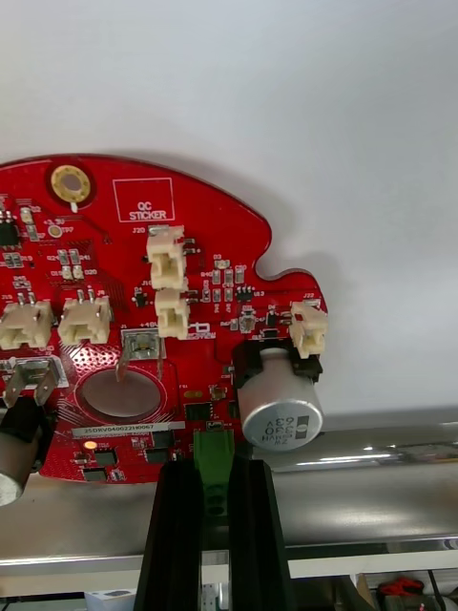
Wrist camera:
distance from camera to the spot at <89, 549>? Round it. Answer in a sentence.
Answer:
The distance from the camera to the spot at <89, 549> is 4 inches.
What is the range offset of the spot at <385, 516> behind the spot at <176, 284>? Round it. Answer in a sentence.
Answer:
Compared with the spot at <176, 284>, the spot at <385, 516> is farther from the lens by 2 inches.
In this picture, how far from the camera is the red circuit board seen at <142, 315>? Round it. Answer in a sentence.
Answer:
The depth at the red circuit board seen at <142, 315> is 3 inches.
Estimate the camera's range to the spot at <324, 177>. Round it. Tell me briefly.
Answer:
The spot at <324, 177> is at a depth of 3 inches.
